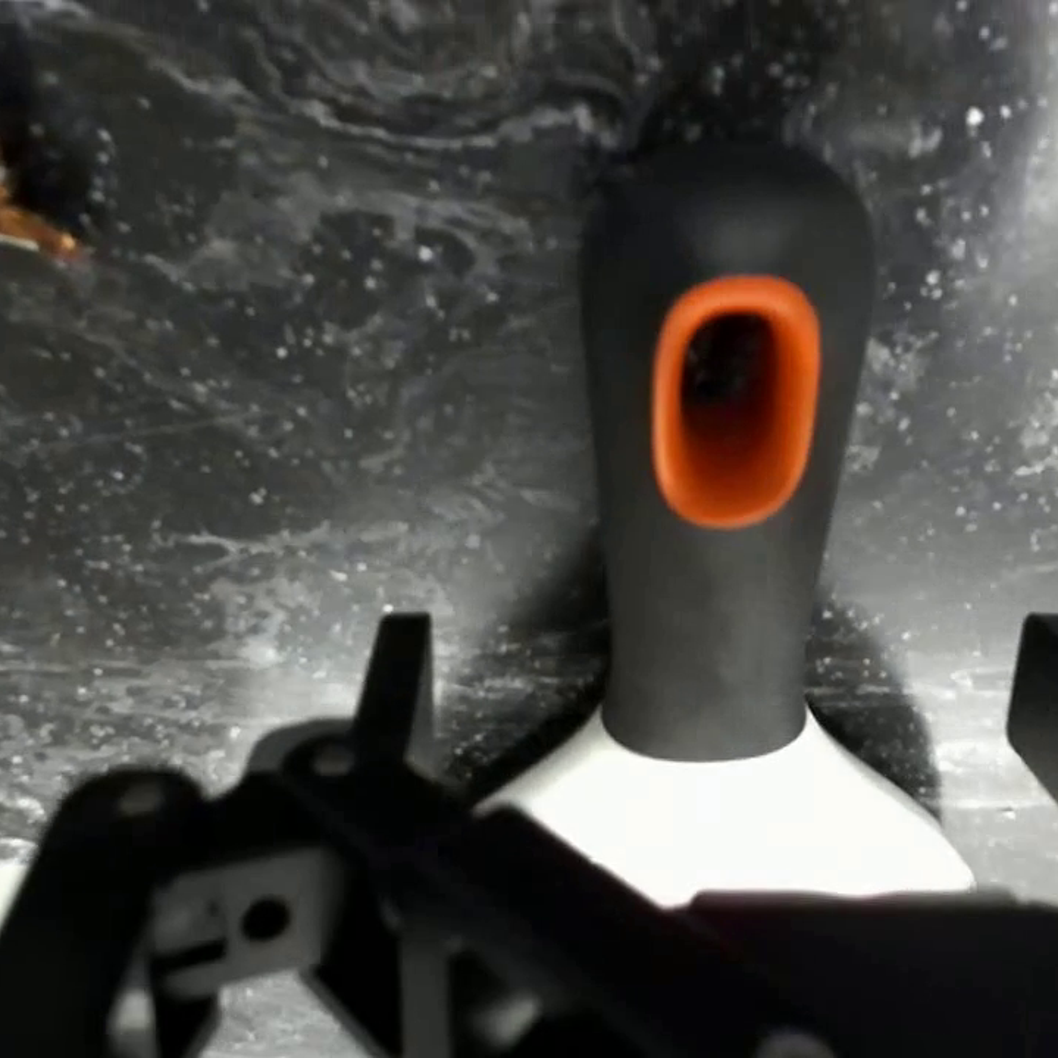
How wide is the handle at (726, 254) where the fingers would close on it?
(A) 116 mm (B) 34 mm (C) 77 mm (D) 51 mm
B
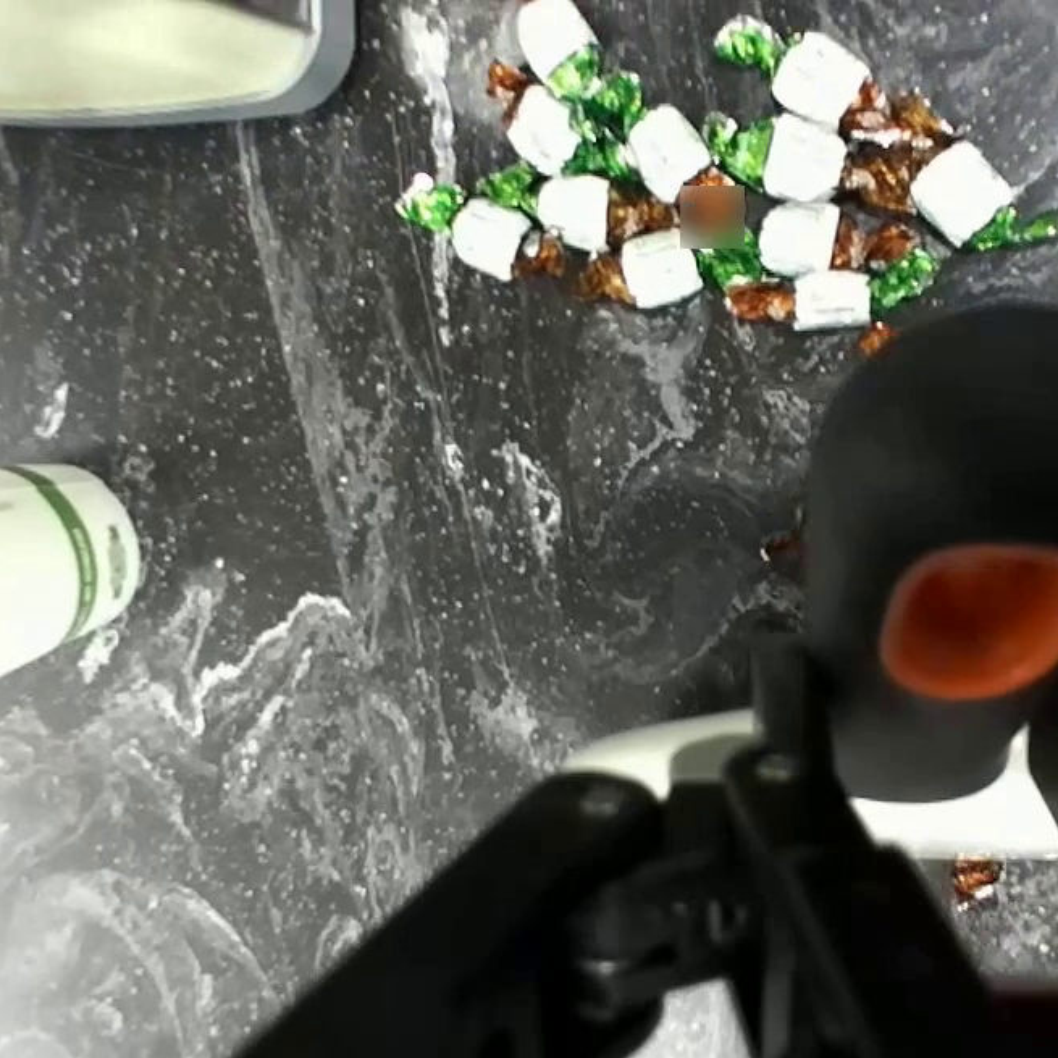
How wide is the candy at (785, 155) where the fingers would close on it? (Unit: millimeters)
21 mm.
